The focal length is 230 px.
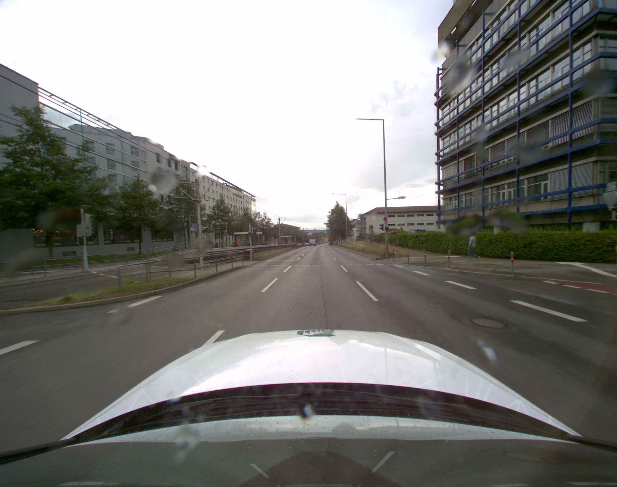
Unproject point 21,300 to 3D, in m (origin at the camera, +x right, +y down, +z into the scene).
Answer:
(-9.05, 1.79, 7.18)

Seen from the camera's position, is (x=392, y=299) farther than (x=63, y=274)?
No

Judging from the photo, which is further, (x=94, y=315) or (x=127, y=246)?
(x=127, y=246)

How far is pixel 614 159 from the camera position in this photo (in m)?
14.4

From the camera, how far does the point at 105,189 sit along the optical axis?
27.9 m

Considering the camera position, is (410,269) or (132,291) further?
(410,269)

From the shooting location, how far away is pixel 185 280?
28.0 ft

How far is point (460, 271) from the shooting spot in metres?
11.0

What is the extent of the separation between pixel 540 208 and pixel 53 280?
1252 inches

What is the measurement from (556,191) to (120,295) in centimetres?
2483

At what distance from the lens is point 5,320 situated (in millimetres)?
5154

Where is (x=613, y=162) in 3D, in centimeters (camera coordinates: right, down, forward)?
(1984, -519, 1524)

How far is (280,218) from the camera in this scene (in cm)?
5558

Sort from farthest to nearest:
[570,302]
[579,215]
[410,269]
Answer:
1. [579,215]
2. [410,269]
3. [570,302]

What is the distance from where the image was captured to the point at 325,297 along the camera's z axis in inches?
250

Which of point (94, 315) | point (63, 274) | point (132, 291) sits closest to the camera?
point (94, 315)

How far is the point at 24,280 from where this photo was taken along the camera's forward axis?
1159cm

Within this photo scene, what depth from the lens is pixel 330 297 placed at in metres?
6.38

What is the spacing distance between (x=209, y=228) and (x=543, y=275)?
200 ft

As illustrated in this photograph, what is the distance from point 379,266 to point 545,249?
972 cm

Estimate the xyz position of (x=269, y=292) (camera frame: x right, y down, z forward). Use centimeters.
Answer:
(-130, 151, 693)

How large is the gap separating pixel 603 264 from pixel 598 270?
2.11 metres

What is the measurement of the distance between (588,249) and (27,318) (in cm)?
2197
